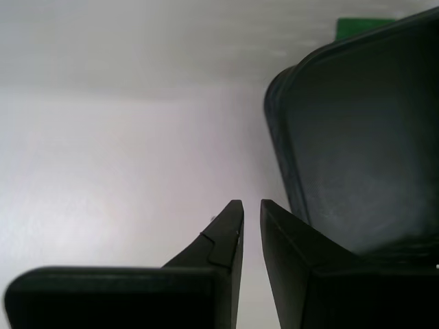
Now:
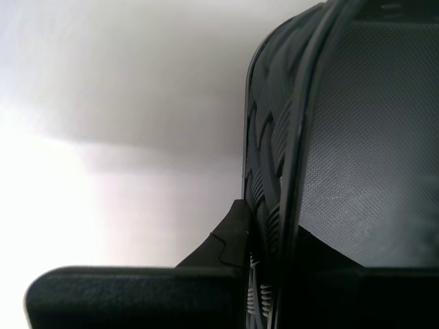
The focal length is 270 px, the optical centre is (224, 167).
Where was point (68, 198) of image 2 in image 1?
[208, 154]
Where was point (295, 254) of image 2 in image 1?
on the gripper
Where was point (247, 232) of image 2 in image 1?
on the gripper
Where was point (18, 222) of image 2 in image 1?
[177, 173]
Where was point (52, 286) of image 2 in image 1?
on the gripper
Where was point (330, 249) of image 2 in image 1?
on the gripper
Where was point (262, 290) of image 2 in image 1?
on the gripper
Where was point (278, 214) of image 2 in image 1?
on the gripper
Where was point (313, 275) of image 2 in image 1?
on the gripper
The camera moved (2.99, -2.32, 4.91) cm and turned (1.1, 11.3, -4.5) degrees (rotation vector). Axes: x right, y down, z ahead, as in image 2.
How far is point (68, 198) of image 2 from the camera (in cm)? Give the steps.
Match in image 1: (208, 154)
Lens distortion: small
With the camera's turn undone = (208, 154) rotated by (-1.1, -11.3, 4.5) degrees = (154, 155)
Shift in x = 154 - 68 = 86 px
Pixels from centre = 154 - 224 = -70 px
Depth = (focal length * move right - pixels from centre * move ahead) / shift = (270 * 2.99 - (-70) * 4.91) / 86 = (807.3 - (-343.7)) / 86 = 1151 / 86 = 13.4 cm
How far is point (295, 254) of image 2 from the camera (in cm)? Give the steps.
Match in image 1: it moves with the camera, so can't triangulate
Estimated depth: about 6.2 cm
